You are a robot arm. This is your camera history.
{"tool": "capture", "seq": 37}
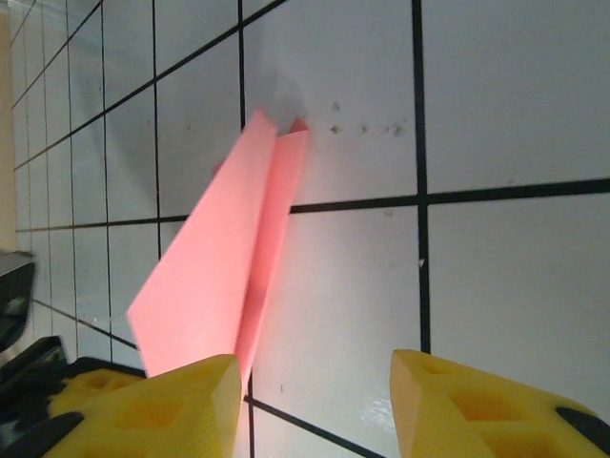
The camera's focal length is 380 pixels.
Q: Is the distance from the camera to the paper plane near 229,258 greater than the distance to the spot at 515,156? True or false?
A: True.
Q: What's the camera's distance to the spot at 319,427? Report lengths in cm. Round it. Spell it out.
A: Seventeen centimetres.
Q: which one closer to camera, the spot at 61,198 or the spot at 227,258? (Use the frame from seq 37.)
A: The spot at 227,258.
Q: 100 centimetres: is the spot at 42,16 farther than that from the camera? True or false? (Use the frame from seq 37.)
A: False.
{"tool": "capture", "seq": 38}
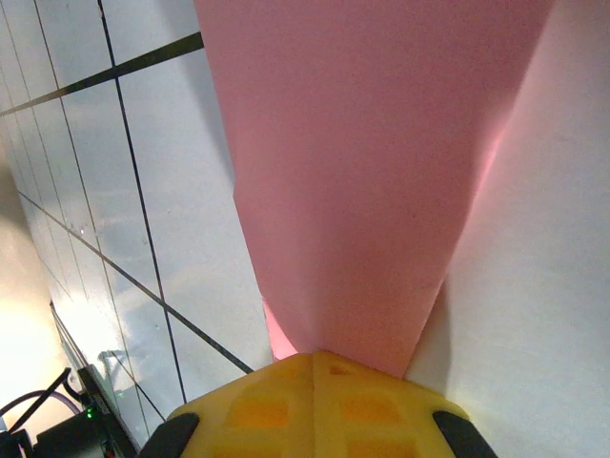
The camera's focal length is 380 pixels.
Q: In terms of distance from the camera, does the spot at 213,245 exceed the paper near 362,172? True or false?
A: True.
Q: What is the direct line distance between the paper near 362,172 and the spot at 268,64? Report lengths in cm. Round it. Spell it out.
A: Three centimetres.
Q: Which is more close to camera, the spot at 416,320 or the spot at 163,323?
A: The spot at 416,320.
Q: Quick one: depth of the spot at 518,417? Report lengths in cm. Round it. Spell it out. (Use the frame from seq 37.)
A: Six centimetres.
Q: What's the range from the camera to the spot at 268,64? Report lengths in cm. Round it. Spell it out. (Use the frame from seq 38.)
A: Eight centimetres.
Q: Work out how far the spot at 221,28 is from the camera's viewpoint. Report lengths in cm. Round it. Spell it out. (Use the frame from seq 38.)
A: Eight centimetres.
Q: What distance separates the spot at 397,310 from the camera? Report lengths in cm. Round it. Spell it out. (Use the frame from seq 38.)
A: Seven centimetres.
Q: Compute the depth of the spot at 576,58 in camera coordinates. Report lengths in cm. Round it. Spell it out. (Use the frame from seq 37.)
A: Ten centimetres.
